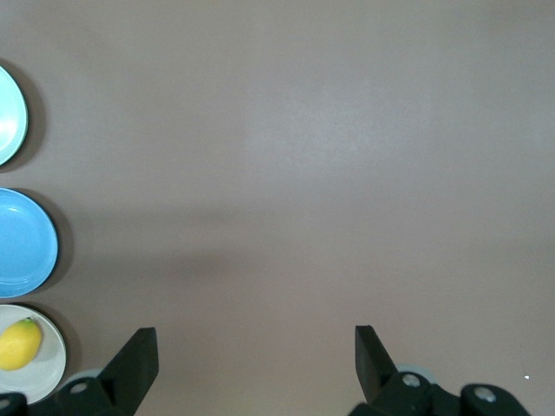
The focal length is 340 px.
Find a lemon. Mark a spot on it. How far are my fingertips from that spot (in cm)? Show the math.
Where the fingertips would meet: pixel (257, 331), depth ≈ 16.4 cm
Lemon: pixel (22, 337), depth ≈ 58.1 cm
Forward = object depth − fingertip depth = 58.1 − 16.4 = 41.7 cm
Right of the fingertips ≈ -43.9 cm
Down from the fingertips ≈ 16.4 cm
Distance = √(forward² + right² + down²) = √(41.7² + (-43.9)² + 16.4²) = 62.7 cm
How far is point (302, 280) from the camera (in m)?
0.63
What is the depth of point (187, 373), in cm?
65.3
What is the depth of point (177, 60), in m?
0.58
